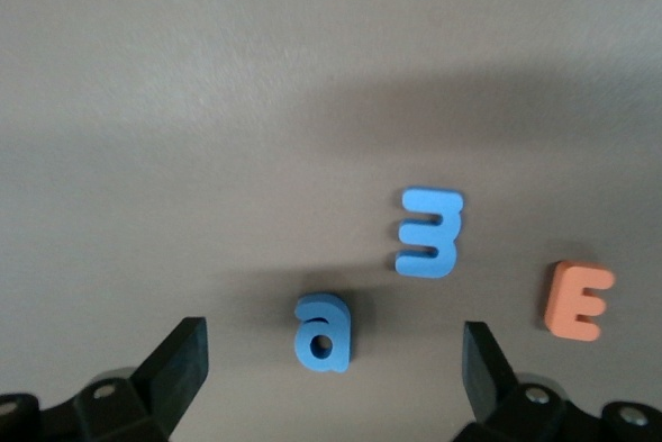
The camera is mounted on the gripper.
How far off is the blue letter at <323, 313> from the hand's fingertips?
2.2 cm.

Work out where to send the fingers, relative to themselves, to reach the orange letter at <573, 304>.
9.9 cm to the right / 0.7 cm up / 1.9 cm forward.

